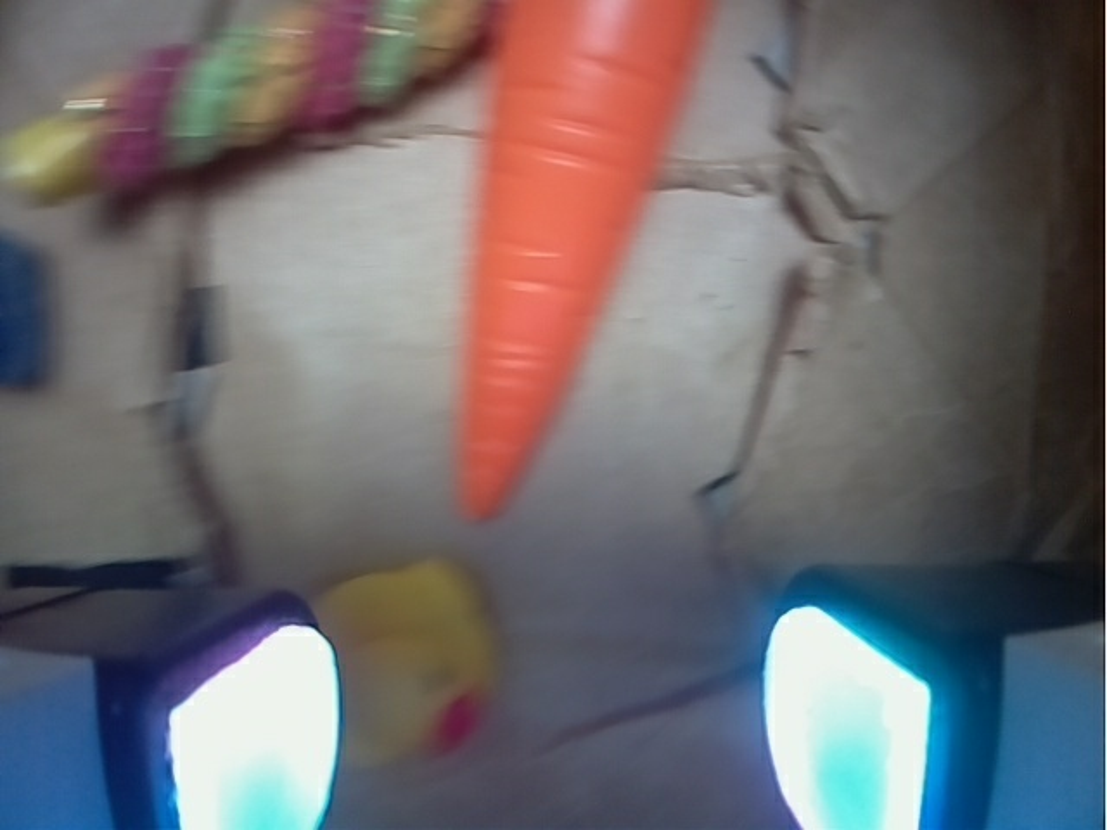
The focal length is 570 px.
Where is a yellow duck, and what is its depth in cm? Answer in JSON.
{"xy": [407, 657], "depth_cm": 8.8}
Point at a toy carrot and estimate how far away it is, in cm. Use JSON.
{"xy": [563, 227], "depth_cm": 8.0}
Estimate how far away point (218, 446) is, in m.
0.100
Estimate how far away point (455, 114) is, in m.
0.096
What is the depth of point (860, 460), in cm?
10.4
